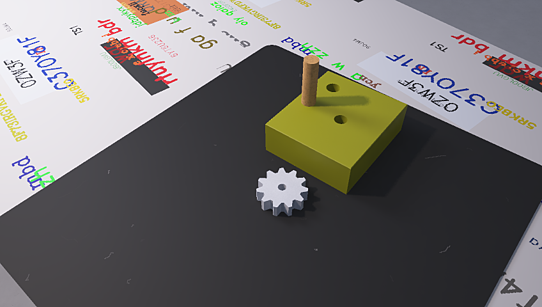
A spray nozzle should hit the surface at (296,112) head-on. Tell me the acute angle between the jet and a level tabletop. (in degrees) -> about 90 degrees
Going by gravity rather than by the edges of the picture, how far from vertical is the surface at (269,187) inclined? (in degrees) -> about 90 degrees
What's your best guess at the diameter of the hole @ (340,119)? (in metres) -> about 0.011 metres
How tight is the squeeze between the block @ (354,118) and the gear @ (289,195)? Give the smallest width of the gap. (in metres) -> about 0.012 metres
